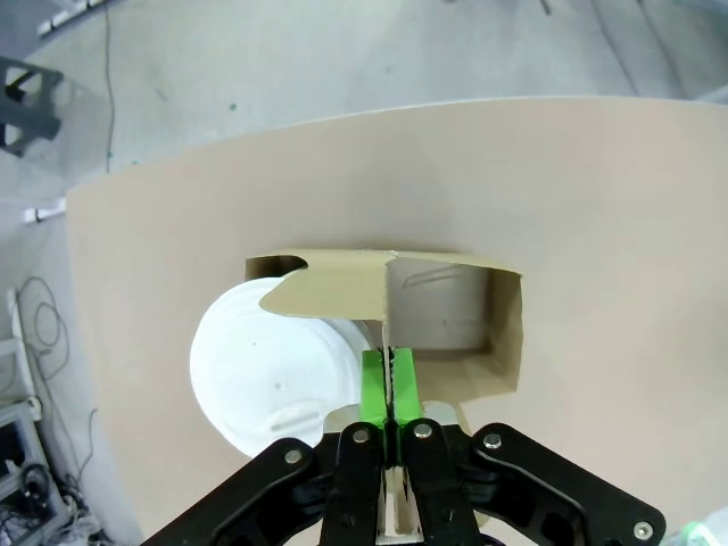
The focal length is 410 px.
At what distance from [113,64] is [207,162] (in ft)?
4.947

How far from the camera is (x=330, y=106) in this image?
49.42 inches

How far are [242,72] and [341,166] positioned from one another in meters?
1.149

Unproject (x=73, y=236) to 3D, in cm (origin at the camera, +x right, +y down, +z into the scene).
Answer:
(-36.6, -5.4, 42.9)

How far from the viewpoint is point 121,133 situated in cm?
134.4

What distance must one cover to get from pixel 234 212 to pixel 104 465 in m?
1.661

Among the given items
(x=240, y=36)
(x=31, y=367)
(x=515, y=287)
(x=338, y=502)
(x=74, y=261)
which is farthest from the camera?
(x=31, y=367)

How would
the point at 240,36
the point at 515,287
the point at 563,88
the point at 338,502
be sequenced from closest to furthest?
the point at 338,502, the point at 515,287, the point at 563,88, the point at 240,36

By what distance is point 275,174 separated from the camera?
0.405 m

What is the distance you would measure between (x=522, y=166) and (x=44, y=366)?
6.379ft

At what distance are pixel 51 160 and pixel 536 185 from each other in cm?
187.2

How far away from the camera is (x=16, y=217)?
140.0cm

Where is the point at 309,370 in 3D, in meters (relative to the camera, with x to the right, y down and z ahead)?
(-0.032, 0.054, 0.238)

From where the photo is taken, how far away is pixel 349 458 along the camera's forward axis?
0.319 ft

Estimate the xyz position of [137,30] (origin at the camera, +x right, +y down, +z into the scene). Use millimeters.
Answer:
(-958, -1052, 1331)

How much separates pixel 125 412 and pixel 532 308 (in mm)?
488

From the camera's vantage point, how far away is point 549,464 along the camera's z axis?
0.290 feet

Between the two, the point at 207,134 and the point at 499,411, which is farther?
the point at 207,134

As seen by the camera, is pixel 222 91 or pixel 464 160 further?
pixel 222 91

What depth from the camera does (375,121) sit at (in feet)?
1.291

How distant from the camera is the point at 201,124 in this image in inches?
51.47

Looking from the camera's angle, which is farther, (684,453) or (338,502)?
(684,453)

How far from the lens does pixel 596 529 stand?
6.7 centimetres
